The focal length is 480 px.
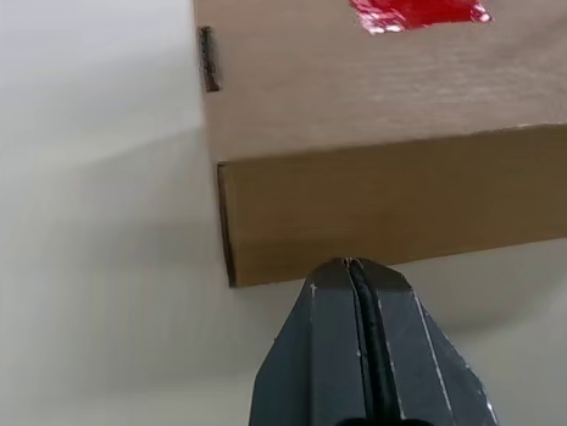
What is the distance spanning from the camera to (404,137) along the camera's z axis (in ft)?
0.339

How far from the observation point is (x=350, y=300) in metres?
0.071

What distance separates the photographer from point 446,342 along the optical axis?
64mm

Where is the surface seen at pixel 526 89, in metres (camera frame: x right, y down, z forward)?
(0.060, -0.031, 0.116)

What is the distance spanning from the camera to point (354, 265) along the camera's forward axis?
0.275 ft

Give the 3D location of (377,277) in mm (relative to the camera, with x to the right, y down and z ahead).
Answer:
(15, 11, 77)

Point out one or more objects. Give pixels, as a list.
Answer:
- box wall (437, 181)

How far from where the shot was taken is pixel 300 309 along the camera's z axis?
72mm

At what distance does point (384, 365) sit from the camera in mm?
60

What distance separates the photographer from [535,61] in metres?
0.124

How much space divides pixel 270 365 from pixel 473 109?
0.079m

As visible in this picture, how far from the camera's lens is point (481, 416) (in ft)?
0.183
